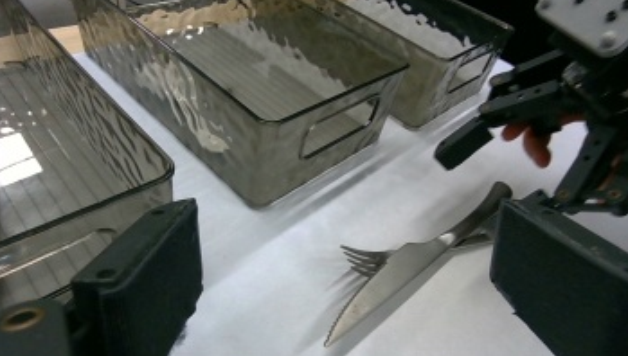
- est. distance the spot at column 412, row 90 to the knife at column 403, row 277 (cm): 19.2
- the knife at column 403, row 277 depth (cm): 23.5
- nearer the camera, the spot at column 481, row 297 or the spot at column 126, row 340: spot at column 126, row 340
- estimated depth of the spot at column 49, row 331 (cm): 5.6
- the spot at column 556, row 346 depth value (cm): 7.6
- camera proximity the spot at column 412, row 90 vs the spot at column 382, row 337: spot at column 382, row 337
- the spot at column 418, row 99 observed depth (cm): 36.0
